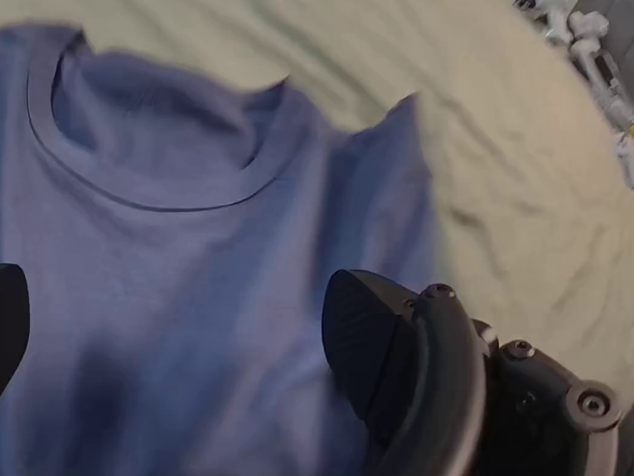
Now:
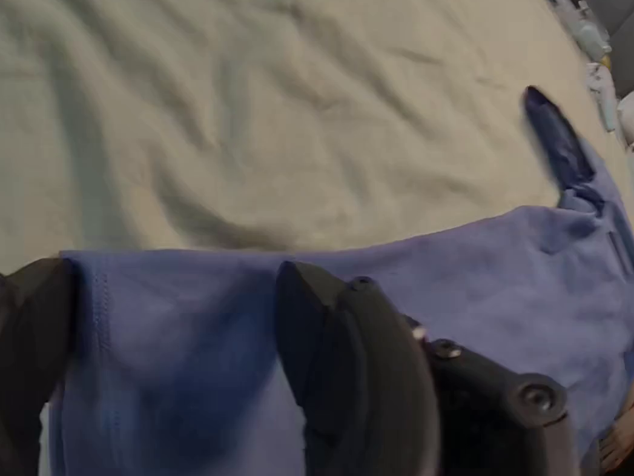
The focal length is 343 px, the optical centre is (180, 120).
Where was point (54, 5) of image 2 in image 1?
[350, 92]
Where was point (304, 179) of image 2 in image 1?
[478, 197]
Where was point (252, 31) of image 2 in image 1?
[441, 120]
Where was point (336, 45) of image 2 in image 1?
[474, 130]
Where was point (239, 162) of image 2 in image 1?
[456, 186]
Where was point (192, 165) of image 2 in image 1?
[441, 187]
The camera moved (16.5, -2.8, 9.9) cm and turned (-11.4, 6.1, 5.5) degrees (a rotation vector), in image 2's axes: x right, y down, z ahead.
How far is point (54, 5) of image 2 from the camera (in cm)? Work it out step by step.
Same point in image 1: (350, 92)
Lens distortion: too large to triangulate
Depth by eye ≈ 15.6 cm
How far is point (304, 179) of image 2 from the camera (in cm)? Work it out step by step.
Same point in image 1: (478, 197)
Lens distortion: too large to triangulate
Depth by eye ≈ 13.0 cm
